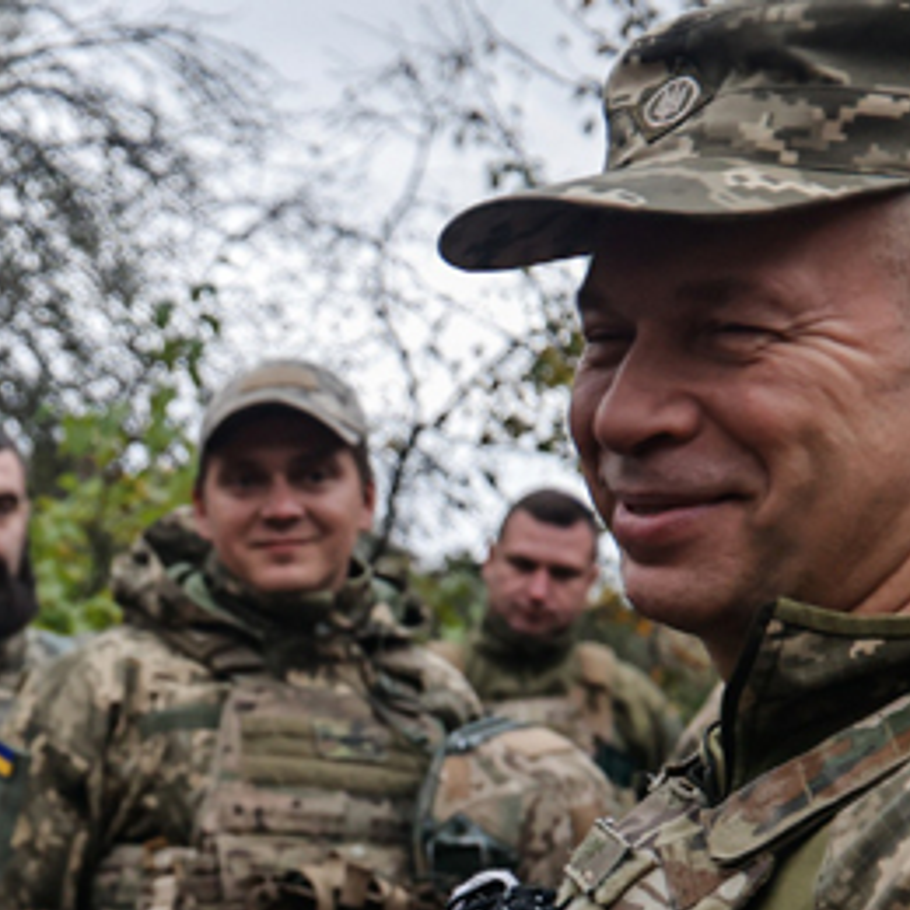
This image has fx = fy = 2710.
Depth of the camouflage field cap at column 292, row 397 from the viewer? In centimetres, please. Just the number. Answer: 297.7
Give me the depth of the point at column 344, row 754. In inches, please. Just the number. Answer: 112.8
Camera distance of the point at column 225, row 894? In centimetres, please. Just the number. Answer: 278.7
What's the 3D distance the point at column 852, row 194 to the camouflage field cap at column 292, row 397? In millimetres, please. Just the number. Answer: 1232
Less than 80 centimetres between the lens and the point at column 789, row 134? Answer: no
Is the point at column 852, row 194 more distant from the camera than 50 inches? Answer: yes
